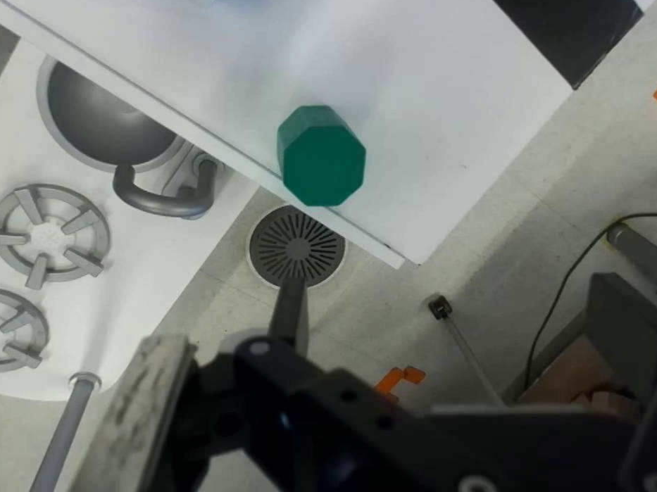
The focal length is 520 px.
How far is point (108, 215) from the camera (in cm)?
63.9
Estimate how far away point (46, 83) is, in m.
0.569
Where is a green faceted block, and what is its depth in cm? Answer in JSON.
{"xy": [320, 151], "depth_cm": 22.5}
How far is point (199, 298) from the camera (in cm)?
123.3
